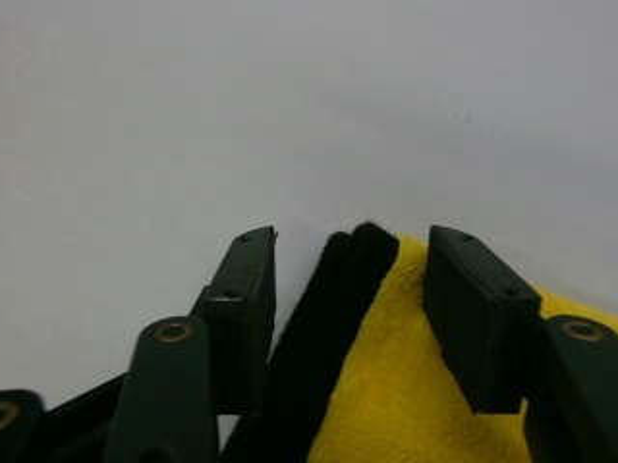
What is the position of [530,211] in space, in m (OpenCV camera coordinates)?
(0.072, -0.007, 0.135)

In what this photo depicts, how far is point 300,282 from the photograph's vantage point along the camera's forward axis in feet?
0.365

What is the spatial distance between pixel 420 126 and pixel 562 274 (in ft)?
0.225

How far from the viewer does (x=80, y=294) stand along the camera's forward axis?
12.7cm

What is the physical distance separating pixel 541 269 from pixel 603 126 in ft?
0.219

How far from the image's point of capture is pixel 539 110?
0.154m

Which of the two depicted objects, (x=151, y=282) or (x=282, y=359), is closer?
(x=282, y=359)

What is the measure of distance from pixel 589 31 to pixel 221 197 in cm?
16.8

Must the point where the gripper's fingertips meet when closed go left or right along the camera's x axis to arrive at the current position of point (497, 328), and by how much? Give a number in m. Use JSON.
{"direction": "right", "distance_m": 0.021}

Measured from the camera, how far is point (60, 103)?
0.532ft

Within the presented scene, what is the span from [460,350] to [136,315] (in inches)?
3.57

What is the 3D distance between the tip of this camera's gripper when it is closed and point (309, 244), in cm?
2.1

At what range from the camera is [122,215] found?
0.139m

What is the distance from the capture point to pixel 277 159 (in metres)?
0.147

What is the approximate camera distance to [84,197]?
14.2 cm

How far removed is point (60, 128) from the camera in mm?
156

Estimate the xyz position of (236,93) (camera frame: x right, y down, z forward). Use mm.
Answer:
(-28, -53, 162)

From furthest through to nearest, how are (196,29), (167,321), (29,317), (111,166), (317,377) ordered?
(196,29), (111,166), (29,317), (317,377), (167,321)

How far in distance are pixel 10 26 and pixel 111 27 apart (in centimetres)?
4.5

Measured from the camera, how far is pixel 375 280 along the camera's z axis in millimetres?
106

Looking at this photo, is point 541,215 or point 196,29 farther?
point 196,29

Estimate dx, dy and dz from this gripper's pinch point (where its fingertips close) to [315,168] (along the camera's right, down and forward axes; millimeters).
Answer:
(-8, -28, 33)

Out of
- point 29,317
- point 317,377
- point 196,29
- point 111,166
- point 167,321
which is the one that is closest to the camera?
point 167,321

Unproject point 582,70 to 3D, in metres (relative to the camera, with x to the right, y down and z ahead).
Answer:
(0.108, -0.064, 0.163)

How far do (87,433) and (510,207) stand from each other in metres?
0.129

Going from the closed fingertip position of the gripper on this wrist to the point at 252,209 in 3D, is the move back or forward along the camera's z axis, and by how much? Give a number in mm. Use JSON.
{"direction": "forward", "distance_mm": 26}

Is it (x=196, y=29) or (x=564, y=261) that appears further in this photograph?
(x=196, y=29)
